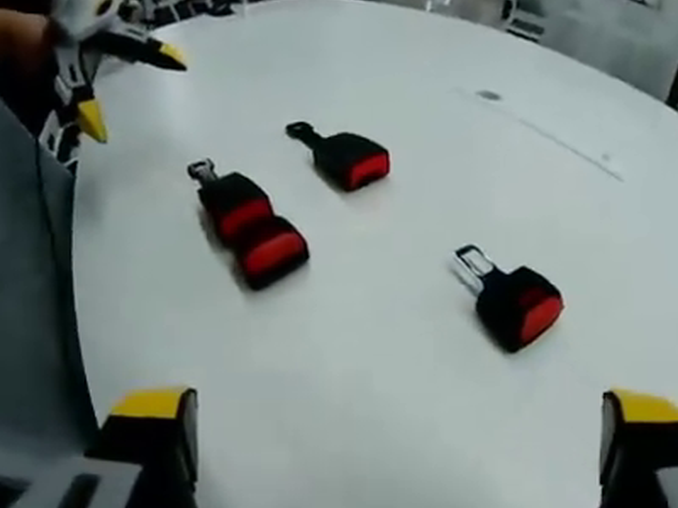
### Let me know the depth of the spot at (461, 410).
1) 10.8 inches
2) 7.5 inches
2

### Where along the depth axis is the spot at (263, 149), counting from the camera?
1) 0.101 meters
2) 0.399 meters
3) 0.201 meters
2

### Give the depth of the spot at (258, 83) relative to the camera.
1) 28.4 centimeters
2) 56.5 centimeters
2

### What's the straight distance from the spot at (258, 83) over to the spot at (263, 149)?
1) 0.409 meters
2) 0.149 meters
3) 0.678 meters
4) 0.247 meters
4

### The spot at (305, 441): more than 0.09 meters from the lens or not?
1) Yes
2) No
1

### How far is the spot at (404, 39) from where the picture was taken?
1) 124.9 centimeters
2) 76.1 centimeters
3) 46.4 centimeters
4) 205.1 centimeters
2

